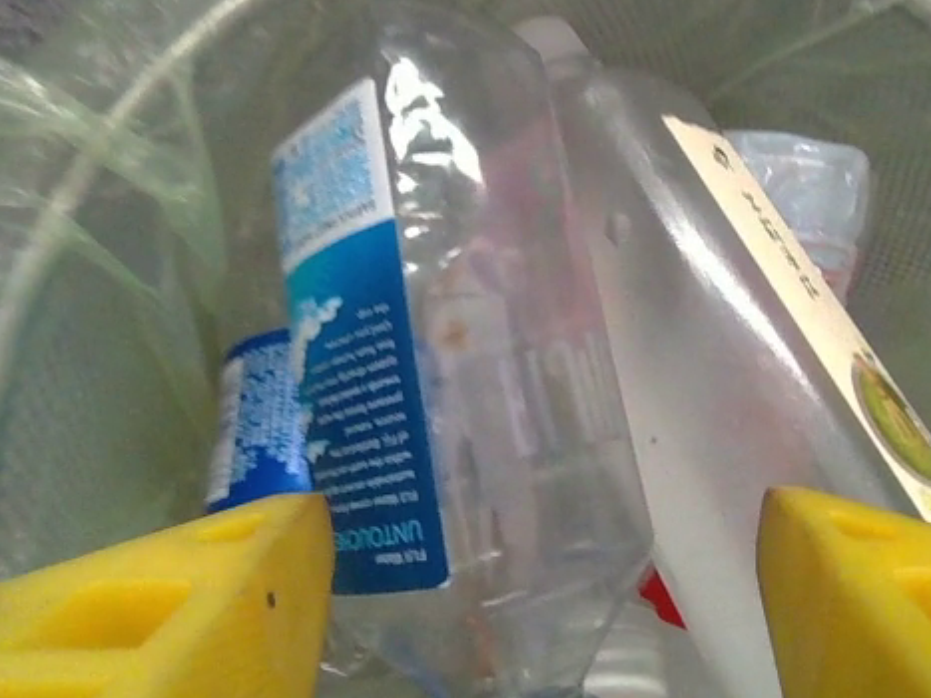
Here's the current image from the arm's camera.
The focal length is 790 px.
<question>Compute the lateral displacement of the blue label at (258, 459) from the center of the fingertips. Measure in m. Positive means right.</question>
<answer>-0.063</answer>
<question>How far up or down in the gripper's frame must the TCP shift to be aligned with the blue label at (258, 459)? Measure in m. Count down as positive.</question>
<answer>0.046</answer>
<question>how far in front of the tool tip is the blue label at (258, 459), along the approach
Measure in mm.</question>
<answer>65</answer>
